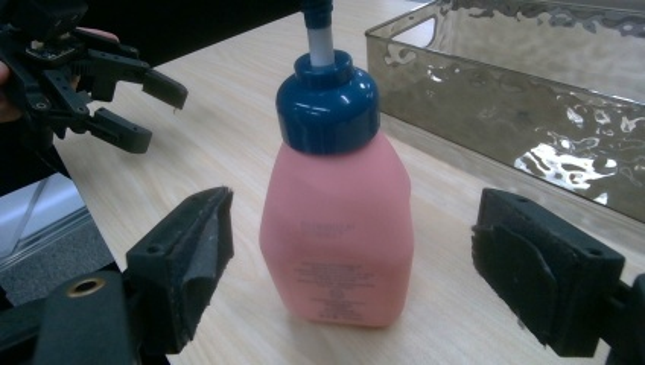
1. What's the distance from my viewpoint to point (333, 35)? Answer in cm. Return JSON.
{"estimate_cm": 51.1}
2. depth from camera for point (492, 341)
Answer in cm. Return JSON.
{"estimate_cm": 17.0}
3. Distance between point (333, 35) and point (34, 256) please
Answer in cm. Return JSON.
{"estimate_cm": 119.0}
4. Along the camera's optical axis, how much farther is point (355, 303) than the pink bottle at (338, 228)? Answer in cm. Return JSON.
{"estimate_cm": 3.1}
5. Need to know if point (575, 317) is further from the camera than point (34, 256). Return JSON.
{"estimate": false}
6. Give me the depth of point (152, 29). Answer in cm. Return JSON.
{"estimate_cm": 82.8}
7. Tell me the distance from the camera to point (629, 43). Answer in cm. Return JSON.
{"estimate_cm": 28.1}
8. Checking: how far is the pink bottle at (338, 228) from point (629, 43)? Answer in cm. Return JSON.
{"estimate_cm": 32.8}
